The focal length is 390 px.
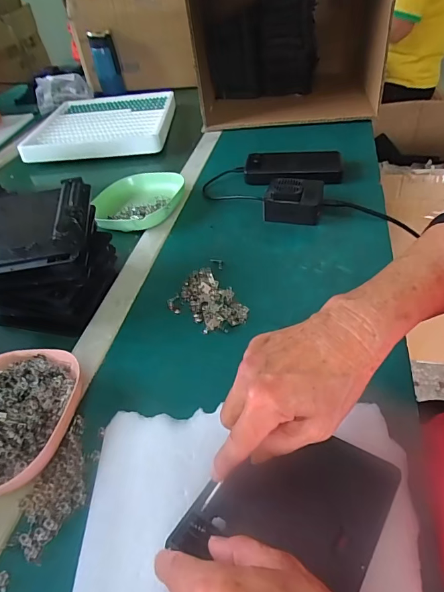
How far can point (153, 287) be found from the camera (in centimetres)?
47.9

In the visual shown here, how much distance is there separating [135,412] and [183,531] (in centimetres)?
11.2

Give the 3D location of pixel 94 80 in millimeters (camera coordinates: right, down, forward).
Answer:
(-342, -578, 1044)

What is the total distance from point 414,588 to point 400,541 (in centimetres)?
2.4

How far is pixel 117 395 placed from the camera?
0.362 m

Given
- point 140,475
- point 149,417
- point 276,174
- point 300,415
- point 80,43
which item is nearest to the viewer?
point 300,415

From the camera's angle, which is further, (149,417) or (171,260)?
(171,260)

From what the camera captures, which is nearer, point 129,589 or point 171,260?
point 129,589

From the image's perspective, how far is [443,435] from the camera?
0.292 metres

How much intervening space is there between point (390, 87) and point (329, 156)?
88.0cm

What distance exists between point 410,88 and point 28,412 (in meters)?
1.509

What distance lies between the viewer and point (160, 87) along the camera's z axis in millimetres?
1073

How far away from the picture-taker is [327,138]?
803 mm

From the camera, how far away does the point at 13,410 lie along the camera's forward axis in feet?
1.106

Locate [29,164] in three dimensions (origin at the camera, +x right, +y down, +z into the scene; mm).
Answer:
(-378, -257, 761)

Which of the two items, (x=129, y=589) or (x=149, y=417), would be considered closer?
(x=129, y=589)

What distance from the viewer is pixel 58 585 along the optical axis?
0.266 meters

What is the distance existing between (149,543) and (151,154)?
26.30 inches

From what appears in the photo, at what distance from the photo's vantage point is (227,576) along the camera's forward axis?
0.629 feet

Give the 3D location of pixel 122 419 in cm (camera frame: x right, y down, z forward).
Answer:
(-8.7, 10.8, 33.9)

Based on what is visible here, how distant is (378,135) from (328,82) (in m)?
0.344

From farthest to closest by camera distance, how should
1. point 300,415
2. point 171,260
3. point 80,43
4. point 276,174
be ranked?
point 80,43
point 276,174
point 171,260
point 300,415

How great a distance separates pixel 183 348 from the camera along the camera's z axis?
402mm
